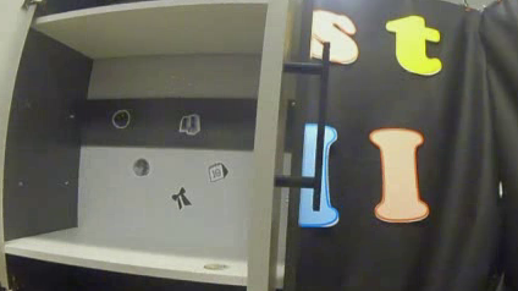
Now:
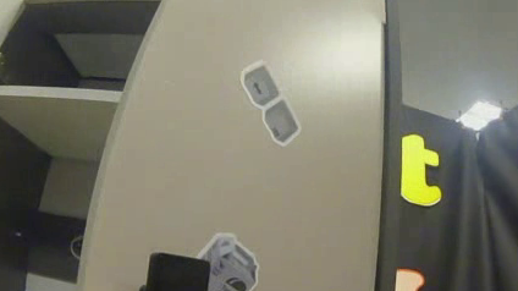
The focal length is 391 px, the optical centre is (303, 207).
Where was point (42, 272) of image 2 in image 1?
[91, 144]
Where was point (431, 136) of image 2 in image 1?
[432, 16]
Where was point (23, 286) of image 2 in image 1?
[78, 158]
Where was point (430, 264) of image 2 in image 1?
[431, 126]
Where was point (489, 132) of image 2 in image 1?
[489, 11]
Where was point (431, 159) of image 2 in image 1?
[432, 36]
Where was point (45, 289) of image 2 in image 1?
[95, 156]
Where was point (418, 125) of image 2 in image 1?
[417, 8]
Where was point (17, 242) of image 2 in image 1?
[71, 123]
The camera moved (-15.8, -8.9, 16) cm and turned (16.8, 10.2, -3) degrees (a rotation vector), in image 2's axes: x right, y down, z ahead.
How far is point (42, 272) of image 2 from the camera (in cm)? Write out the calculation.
Match in image 1: (91, 144)
Lens distortion: too large to triangulate
Depth ≈ 53.3 cm
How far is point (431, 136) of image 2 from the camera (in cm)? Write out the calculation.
Match in image 1: (432, 16)
Lens distortion: too large to triangulate
Depth ≈ 115.7 cm
